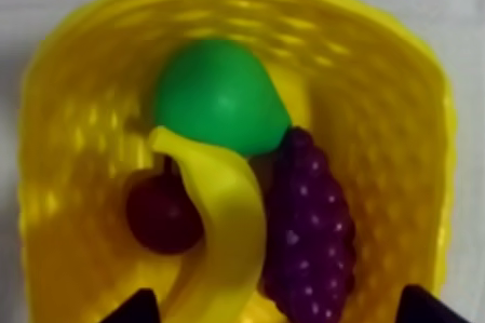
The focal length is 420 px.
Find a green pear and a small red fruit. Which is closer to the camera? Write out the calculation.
Green pear: at (214, 95), depth ≈ 21.1 cm
Small red fruit: at (161, 213), depth ≈ 23.4 cm
Compare the depths: 21.1 < 23.4
Closer: green pear
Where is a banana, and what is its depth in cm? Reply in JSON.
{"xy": [220, 231], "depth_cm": 22.8}
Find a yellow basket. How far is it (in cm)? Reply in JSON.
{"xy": [70, 133], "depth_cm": 19.7}
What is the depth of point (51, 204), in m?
0.18
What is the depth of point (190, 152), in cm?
21.4
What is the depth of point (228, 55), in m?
0.21
